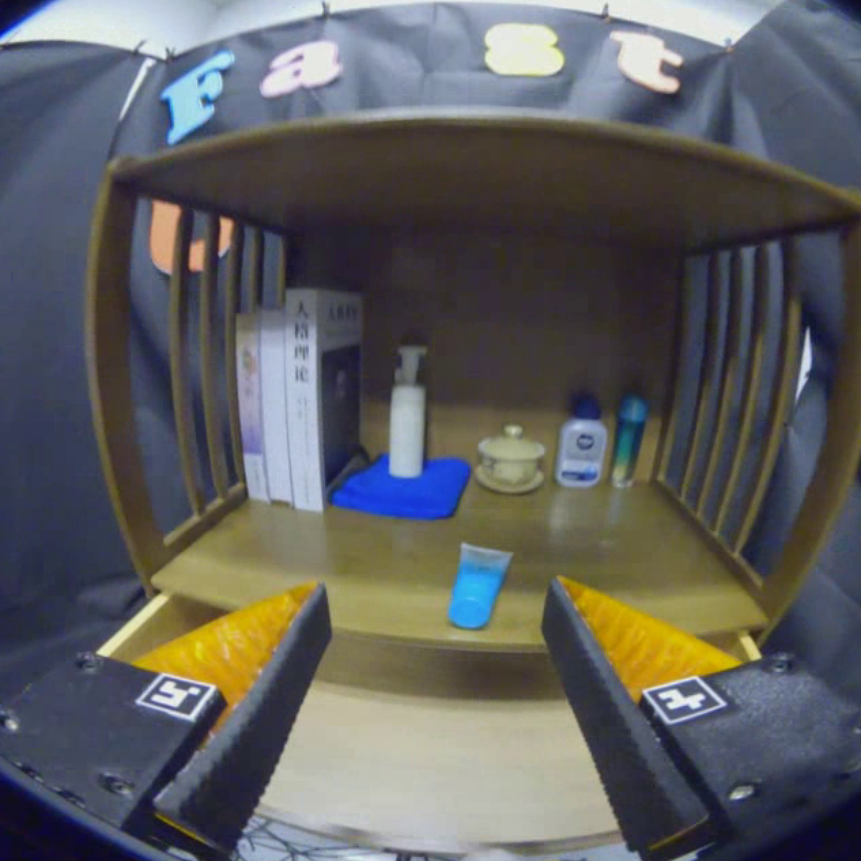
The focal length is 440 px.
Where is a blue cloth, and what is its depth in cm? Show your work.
Position in the image: (419, 497)
Edges: (343, 485), (463, 489)
Span in the image = sqrt((463 - 343)^2 + (489 - 485)^2) = 120 px
True span ≈ 14.1 cm
Distance from the camera = focal length * true span / span in the image = 440 * 14.1 / 120 = 51.7 cm
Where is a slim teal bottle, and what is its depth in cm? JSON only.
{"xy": [631, 412], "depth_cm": 52.6}
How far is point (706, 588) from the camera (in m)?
0.316
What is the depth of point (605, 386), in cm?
54.7
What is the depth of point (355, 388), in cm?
55.8
